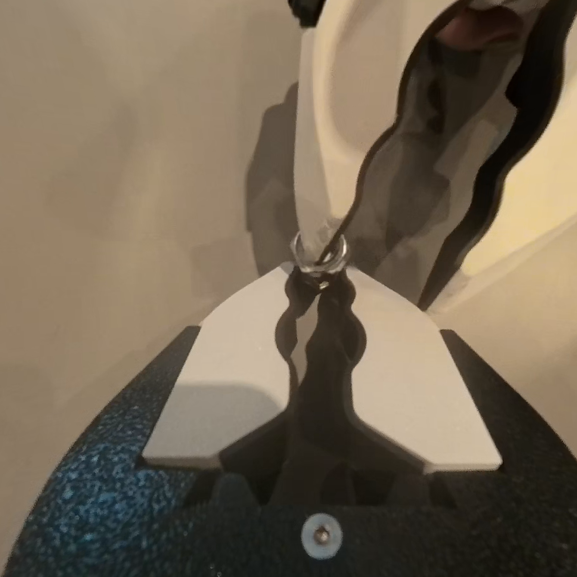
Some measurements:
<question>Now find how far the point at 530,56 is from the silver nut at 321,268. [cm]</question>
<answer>7.5 centimetres.</answer>
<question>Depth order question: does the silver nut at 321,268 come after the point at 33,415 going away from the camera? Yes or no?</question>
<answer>No.</answer>
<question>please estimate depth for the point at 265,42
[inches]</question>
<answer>6.5 inches.</answer>
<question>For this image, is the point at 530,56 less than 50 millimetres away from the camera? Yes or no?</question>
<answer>No.</answer>
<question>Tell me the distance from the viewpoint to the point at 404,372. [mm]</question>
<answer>79 millimetres.</answer>
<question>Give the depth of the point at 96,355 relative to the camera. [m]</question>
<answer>0.149 metres.</answer>
